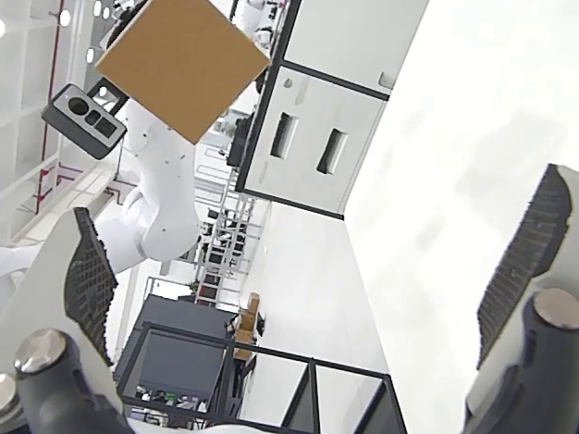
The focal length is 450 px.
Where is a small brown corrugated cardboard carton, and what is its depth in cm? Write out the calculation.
Location: (179, 58)
Endpoints: (142, 105), (223, 15)
Size in the image = sqrt((223 - 142)**2 + (105 - 15)**2) = 121 px
Actual size ~ 8.0 cm
Distance = focal length * actual size / size in the image = 450 * 8.0 / 121 = 29.8 cm
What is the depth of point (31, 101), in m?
5.736
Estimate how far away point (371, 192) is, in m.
0.787
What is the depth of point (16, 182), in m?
5.685
